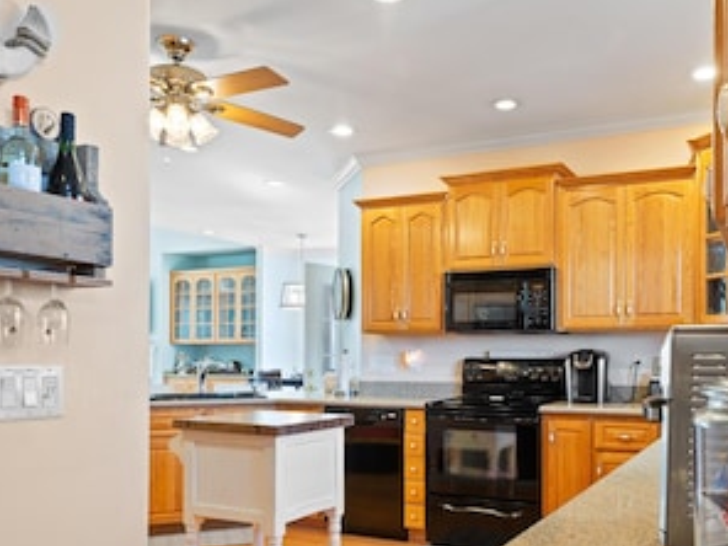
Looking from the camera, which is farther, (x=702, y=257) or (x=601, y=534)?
(x=702, y=257)

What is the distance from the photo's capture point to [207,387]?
6158 mm

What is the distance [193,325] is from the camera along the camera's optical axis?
32.5 feet

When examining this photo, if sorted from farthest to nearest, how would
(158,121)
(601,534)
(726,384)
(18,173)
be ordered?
(158,121)
(18,173)
(601,534)
(726,384)

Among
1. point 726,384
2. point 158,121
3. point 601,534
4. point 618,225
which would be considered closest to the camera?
point 726,384

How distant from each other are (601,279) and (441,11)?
1874mm

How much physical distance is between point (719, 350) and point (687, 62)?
120 inches

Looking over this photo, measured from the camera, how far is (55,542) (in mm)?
1616

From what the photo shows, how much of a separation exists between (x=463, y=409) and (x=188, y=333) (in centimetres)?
637

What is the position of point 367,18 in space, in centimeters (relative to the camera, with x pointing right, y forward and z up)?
(5, 342, 112)

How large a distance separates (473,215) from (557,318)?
2.88 feet

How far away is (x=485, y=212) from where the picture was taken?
463 cm

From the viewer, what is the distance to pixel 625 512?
1313mm

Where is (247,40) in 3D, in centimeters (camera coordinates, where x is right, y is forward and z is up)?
(-53, 374, 109)

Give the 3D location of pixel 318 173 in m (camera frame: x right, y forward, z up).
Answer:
(-0.33, 6.10, 0.78)

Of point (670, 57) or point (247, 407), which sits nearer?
point (670, 57)

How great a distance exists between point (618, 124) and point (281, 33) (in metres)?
2.19

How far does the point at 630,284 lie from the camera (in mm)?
4154

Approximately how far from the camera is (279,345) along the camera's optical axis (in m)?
9.85

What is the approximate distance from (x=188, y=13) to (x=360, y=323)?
2.47 meters

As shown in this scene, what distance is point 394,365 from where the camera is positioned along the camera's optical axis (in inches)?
208

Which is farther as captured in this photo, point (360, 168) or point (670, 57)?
point (360, 168)

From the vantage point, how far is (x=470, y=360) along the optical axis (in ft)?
15.8
